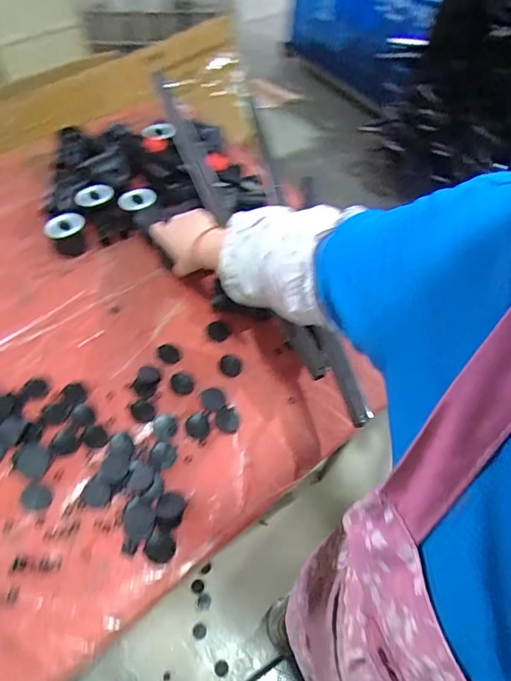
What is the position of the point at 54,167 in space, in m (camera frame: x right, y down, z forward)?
(-0.372, -0.319, 0.838)

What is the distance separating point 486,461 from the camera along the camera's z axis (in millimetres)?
219

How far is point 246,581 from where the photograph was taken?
1.245 metres

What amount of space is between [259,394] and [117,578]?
0.900ft

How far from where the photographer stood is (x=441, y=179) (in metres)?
1.654

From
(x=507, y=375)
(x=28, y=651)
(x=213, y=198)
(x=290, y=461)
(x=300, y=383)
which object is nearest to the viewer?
(x=507, y=375)

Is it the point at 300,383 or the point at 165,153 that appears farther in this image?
the point at 165,153

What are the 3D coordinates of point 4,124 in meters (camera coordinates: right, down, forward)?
(-0.548, -0.473, 0.991)

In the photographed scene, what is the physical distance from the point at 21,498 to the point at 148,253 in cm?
41.0

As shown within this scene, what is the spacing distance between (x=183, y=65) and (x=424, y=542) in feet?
3.724

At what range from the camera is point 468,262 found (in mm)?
260

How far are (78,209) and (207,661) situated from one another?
110.3 cm

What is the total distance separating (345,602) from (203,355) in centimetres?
35.8

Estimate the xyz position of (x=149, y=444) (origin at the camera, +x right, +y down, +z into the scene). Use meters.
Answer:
(-0.135, 0.133, 0.577)

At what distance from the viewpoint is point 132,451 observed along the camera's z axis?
0.570 m

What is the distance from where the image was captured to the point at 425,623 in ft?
0.728

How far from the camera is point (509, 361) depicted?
21.5cm

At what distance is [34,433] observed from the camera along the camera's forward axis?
57.3 centimetres

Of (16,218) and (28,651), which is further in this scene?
(16,218)

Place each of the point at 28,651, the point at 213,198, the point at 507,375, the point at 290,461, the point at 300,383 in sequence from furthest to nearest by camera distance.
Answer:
1. the point at 213,198
2. the point at 300,383
3. the point at 290,461
4. the point at 28,651
5. the point at 507,375

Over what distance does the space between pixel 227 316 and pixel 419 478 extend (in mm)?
484

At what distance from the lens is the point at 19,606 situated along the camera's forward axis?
473mm

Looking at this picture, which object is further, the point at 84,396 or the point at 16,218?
the point at 16,218
